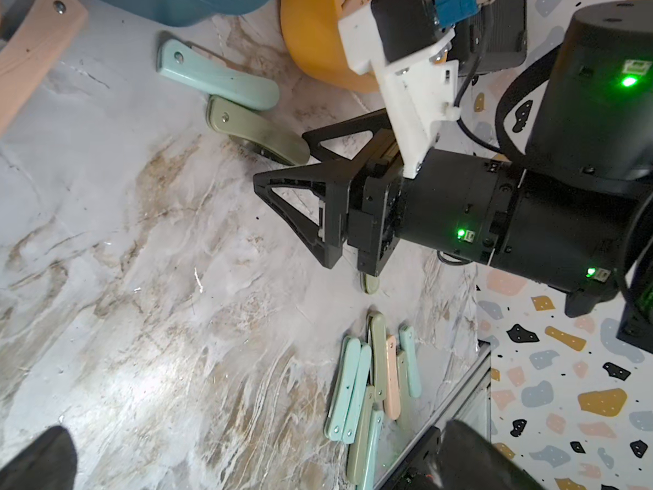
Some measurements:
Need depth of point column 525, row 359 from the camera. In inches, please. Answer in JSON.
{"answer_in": 27.5}
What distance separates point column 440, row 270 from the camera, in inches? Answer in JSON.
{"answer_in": 21.5}
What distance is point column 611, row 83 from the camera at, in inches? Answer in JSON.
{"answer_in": 6.3}
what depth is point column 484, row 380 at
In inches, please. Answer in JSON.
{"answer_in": 28.2}
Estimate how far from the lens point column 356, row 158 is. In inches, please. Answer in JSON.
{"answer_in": 9.0}
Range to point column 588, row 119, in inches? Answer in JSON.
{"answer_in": 6.7}
